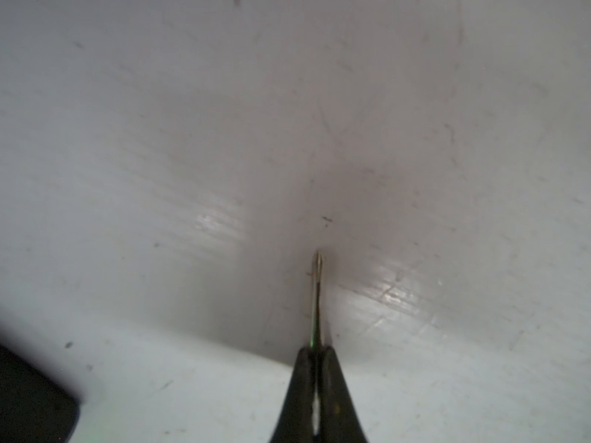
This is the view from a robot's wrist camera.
Could you figure out which of point (428,83) and the point at (318,292) is farther away? Answer: point at (318,292)
please estimate depth for point (303,270)
In m, please. A rough figure will do. Answer: 0.08
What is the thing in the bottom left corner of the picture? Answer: A dark, blurry object with a rounded corner
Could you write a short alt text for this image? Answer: A thin, pointed metallic tip extends from dark gripper-like parts over a scuffed, pale surface.
Depth of point (493,52) from the viewer? In m, please. A rough figure will do. Answer: 0.06
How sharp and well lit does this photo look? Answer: The photo is soft and rather dim, with a greyish cast and blurred edges.
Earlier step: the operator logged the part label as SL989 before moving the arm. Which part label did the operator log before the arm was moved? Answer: The operator logged the part label SL989.
